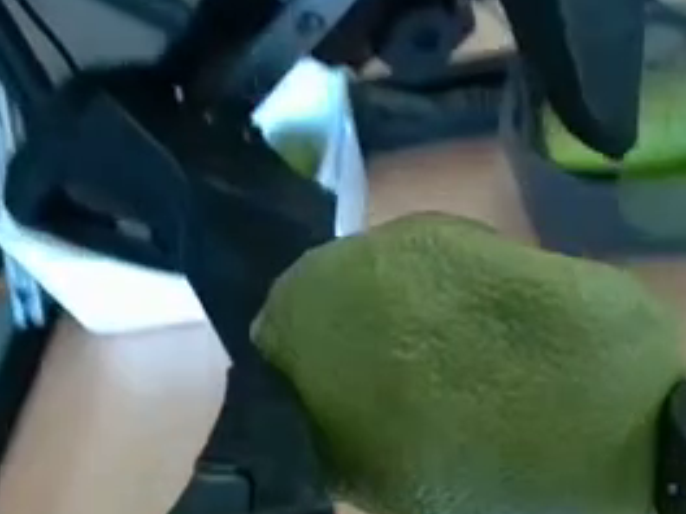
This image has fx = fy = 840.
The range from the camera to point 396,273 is 99mm.
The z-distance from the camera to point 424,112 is 574mm.
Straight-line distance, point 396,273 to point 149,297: 424mm.
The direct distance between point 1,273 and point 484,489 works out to 568mm.
